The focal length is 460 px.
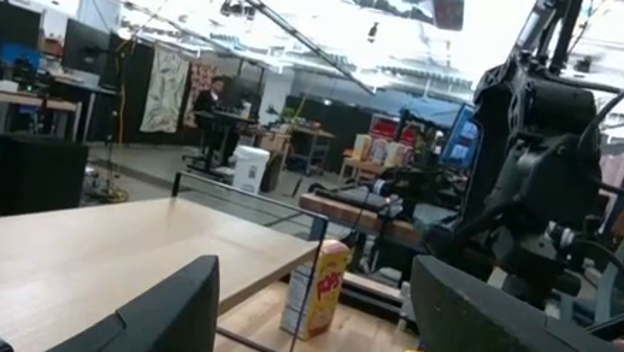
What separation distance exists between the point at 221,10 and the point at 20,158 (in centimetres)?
273.3

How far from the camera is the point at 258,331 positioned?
59.3 cm

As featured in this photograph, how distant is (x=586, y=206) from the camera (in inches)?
17.07

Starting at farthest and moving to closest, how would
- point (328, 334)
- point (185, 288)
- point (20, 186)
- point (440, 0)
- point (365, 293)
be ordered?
point (440, 0)
point (20, 186)
point (365, 293)
point (328, 334)
point (185, 288)

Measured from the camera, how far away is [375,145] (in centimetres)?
230.7

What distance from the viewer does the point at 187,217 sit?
0.49 meters

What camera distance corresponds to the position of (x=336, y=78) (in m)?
4.94

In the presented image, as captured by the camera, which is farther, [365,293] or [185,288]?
[365,293]

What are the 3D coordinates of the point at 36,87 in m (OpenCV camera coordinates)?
(-2.167, -0.697, 3.474)

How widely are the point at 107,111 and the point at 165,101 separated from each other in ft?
2.95

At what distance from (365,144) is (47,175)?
231.8cm

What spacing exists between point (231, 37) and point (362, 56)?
1.43 metres

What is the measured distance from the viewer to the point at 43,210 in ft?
10.49

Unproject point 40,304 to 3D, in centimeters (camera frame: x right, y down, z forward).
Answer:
(-14.8, 7.0, 23.5)

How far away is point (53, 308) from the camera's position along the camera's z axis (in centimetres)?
23.4

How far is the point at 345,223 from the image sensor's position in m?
1.84

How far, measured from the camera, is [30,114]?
11.740 ft

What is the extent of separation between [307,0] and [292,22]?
0.827ft

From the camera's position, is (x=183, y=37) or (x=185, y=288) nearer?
(x=185, y=288)

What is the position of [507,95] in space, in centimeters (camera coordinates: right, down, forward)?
(28.7, -11.8, 70.7)

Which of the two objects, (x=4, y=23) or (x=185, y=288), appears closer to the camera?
(x=185, y=288)

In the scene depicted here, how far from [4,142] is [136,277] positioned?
11.110ft

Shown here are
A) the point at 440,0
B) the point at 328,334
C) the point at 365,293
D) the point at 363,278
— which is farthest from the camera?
the point at 440,0
